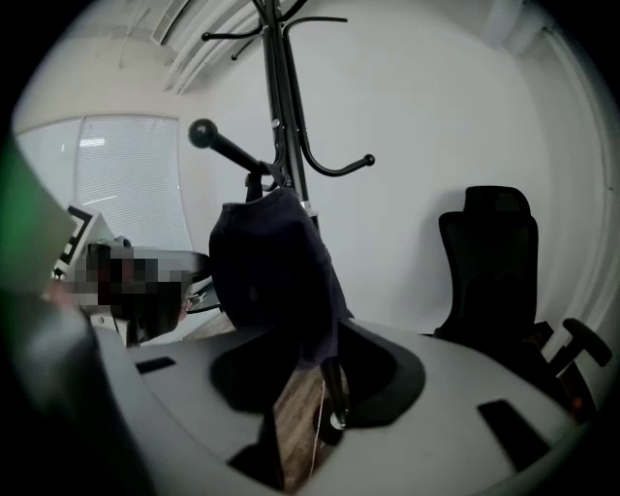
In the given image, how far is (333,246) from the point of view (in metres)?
0.876

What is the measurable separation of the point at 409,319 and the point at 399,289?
10.02 inches

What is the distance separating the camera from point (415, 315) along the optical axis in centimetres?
78.4

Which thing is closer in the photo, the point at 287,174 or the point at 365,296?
the point at 287,174

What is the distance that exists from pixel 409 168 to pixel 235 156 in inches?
30.84

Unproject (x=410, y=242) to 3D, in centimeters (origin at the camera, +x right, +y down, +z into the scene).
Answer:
(51.8, -2.1, 69.5)

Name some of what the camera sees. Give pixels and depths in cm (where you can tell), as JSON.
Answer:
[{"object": "cap", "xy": [271, 271], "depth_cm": 10.3}, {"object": "rack", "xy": [281, 86]}]

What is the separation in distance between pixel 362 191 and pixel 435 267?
587mm

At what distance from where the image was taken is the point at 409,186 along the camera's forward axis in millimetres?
619

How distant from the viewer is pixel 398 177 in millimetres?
628

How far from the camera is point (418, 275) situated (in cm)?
72.0

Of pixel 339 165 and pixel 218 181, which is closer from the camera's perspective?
pixel 339 165

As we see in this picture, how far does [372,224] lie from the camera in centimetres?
74.9

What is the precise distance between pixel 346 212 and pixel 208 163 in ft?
4.172

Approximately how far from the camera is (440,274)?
66.6cm

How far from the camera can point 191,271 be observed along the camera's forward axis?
0.113 metres

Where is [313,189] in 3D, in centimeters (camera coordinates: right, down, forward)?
(0.4, -33.8, 82.9)

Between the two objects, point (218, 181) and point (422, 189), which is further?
point (218, 181)
